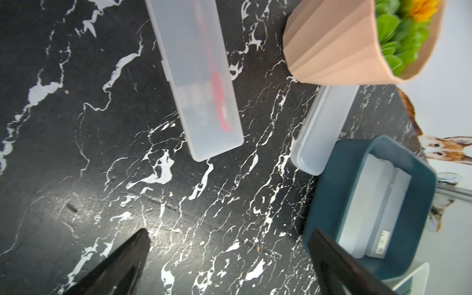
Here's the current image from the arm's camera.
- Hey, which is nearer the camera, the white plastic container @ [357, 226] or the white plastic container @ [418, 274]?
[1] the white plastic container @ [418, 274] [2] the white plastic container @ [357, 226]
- 2
